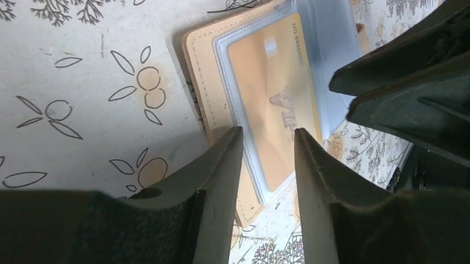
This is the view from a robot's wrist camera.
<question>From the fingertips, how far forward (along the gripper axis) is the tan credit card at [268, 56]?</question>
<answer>3.8 centimeters</answer>
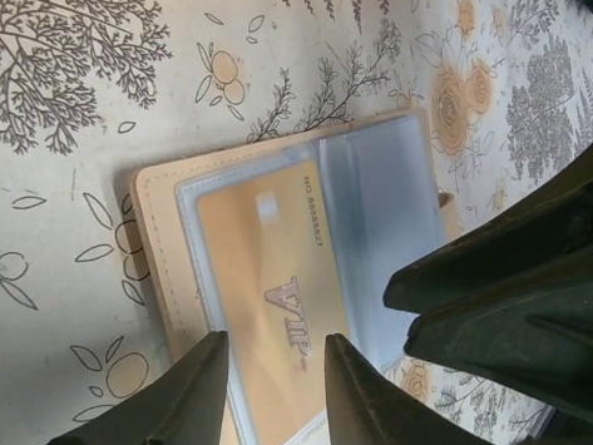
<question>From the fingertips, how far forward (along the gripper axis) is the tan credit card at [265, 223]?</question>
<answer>3.8 centimeters</answer>
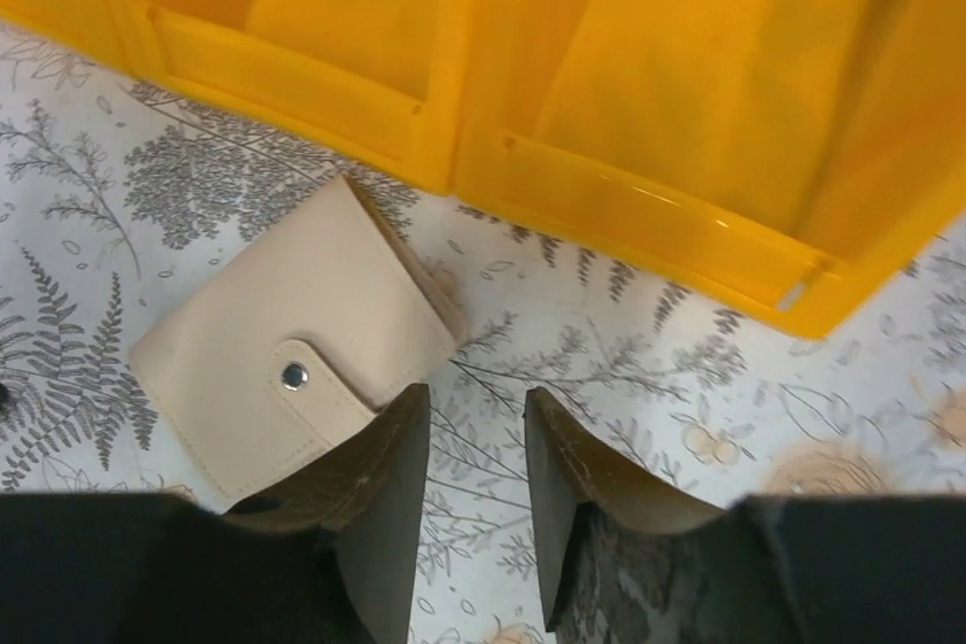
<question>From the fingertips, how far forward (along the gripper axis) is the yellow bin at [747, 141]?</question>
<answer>9.5 centimeters</answer>
